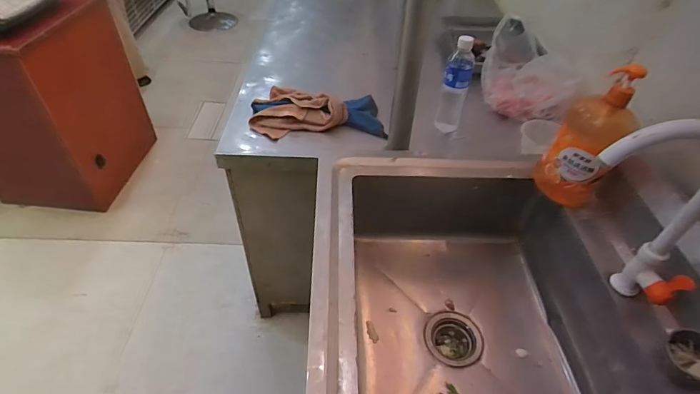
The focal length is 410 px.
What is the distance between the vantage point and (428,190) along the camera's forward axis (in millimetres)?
879

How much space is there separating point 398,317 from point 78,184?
1505mm

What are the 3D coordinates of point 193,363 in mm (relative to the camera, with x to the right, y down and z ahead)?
(-500, 532, 1295)

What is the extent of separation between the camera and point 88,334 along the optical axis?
1.398 metres

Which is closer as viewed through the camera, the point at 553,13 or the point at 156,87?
the point at 553,13

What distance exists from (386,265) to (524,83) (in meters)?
0.579

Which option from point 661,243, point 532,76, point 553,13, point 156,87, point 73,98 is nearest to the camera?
point 661,243

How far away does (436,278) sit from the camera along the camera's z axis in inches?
37.11

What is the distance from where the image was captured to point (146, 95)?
2.418 meters

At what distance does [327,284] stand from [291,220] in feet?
1.380

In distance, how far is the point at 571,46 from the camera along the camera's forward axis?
106.8 centimetres

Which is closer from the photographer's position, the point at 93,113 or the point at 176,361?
the point at 176,361

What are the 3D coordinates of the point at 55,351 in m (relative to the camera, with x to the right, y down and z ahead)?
(-1.000, 0.525, 1.377)

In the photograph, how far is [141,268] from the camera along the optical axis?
145.7cm

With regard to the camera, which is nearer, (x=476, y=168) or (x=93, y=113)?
(x=476, y=168)

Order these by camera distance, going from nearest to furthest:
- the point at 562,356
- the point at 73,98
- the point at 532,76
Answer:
the point at 562,356 → the point at 532,76 → the point at 73,98

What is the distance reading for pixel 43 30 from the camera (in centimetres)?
131.5

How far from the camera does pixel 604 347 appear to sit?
64.9 centimetres

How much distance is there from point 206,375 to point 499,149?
3.728 ft

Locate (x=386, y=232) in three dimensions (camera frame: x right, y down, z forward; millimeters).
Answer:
(83, 81, 929)

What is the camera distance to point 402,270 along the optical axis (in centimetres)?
89.2

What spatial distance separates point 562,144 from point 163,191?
5.789ft

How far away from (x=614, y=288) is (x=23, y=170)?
2024mm
